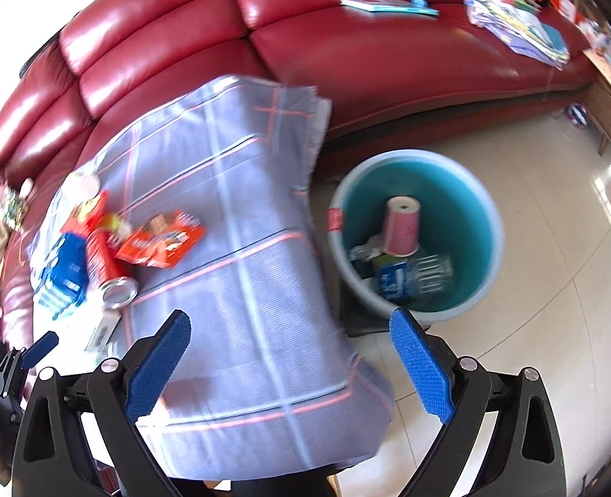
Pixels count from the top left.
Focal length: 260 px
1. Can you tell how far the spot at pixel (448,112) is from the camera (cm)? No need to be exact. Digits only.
55
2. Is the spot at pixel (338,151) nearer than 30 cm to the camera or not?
No
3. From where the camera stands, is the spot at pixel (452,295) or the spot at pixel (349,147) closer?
spot at pixel (452,295)
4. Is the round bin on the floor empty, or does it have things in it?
It has several items in it, but it isn't full.
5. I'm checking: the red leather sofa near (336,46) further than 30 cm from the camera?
Yes
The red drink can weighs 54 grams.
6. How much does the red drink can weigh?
The red drink can weighs 54 grams.
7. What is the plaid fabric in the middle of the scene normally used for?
A cloth like that is normally used to cover and protect a surface such as a table.
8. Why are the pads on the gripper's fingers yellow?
They aren't yellow; they're blue.
